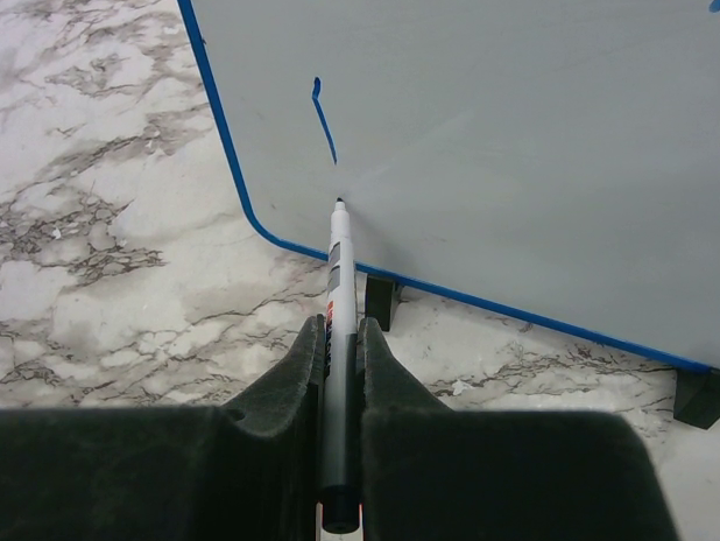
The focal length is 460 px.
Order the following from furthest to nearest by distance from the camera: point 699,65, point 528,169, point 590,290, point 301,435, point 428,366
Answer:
point 428,366 > point 590,290 > point 528,169 > point 699,65 > point 301,435

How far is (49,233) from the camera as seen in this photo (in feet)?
1.019

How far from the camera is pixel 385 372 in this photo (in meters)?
0.100

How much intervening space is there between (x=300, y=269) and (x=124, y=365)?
11.6 cm

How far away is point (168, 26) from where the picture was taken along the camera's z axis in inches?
14.22

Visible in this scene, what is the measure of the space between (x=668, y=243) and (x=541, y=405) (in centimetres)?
9.5

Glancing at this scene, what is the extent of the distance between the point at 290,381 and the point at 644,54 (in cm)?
12.0

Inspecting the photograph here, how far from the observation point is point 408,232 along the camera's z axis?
198 millimetres

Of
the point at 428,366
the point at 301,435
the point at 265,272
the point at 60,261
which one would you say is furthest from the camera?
the point at 60,261

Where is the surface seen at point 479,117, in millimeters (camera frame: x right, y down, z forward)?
(39, -50, 147)

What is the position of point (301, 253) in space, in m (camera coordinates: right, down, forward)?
(-0.031, -0.009, 0.243)

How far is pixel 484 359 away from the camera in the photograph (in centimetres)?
22.1

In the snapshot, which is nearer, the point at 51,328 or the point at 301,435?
the point at 301,435

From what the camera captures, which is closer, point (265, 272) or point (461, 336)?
point (461, 336)

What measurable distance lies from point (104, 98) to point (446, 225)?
11.91 inches

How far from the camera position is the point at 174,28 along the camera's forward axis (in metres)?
0.359

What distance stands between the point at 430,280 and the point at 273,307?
93 mm

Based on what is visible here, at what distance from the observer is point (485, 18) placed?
4.93 inches

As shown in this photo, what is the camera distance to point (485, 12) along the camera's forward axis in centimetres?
12.4

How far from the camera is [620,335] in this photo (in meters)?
0.186

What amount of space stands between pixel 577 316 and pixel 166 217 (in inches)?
9.67

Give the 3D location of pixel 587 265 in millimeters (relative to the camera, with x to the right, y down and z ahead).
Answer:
(86, -2, 170)

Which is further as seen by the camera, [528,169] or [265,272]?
[265,272]
